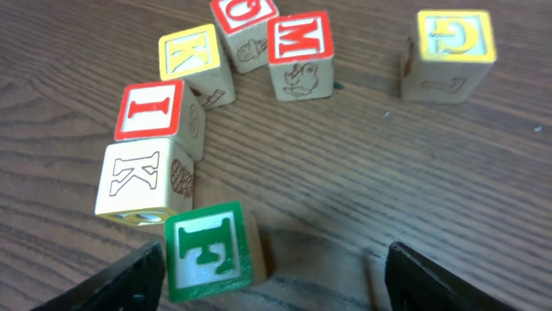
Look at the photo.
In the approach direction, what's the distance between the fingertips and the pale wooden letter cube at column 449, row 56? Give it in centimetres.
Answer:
5.3
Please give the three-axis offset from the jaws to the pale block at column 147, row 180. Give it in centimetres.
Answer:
left: 5.0 / up: 1.5 / forward: 2.5
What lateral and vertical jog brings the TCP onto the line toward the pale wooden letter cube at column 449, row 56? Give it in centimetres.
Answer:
right: 7.5 / up: 6.0
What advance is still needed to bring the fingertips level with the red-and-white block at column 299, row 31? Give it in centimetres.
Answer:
7.3
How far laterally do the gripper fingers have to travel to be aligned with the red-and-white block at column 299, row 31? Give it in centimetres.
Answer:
right: 1.2
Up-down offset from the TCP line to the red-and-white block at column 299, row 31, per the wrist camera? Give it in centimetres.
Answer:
up: 6.9
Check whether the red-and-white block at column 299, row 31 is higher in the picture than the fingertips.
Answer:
yes
